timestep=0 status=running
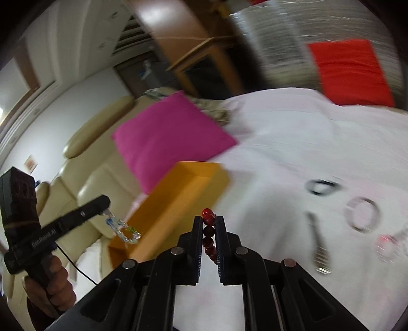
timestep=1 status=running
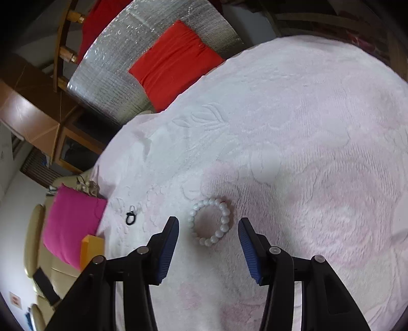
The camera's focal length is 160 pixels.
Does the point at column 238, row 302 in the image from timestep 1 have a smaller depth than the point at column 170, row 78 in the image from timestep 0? yes
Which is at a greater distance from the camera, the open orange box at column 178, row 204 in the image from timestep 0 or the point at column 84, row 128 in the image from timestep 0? the point at column 84, row 128 in the image from timestep 0
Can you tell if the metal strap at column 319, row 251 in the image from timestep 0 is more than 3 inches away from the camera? yes
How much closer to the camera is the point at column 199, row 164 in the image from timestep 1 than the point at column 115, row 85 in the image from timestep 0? 123.9 inches
